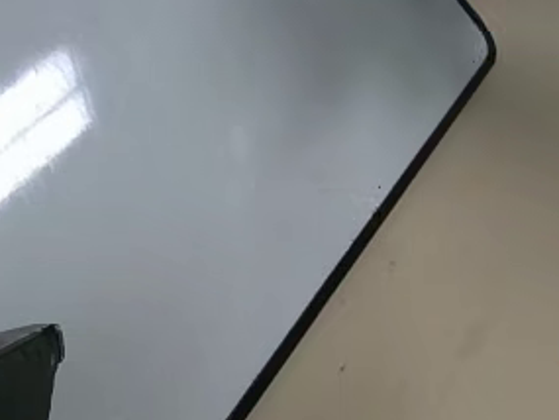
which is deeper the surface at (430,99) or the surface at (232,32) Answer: the surface at (430,99)
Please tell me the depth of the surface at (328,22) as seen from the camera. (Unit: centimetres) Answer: 28 cm
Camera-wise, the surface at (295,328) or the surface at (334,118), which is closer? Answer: the surface at (295,328)
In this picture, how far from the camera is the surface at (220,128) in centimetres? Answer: 24 cm
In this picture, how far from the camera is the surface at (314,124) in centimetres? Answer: 26 cm
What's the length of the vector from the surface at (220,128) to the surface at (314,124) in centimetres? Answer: 4 cm
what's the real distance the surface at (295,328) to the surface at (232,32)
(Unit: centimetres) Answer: 10 cm
